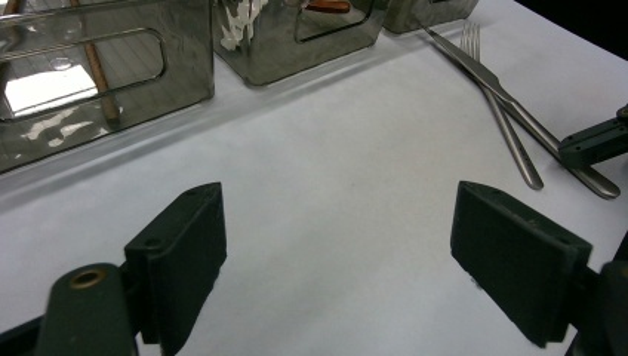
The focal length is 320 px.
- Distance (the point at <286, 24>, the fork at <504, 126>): 19.9 centimeters
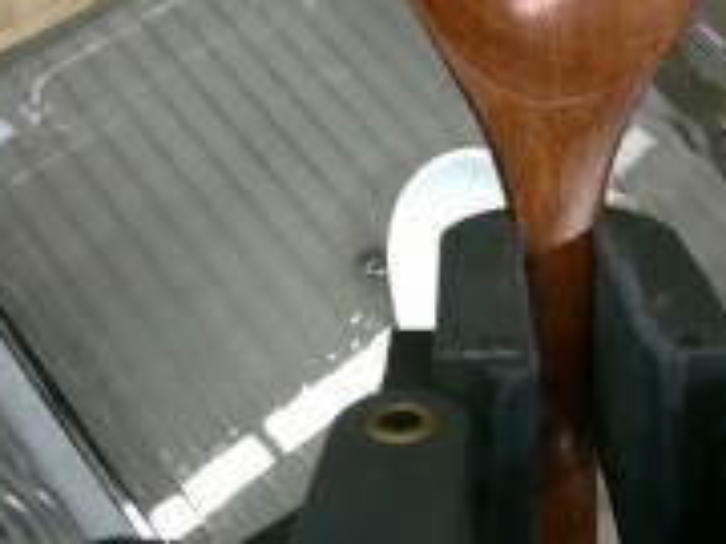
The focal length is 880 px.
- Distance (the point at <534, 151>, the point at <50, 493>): 18.2 centimeters
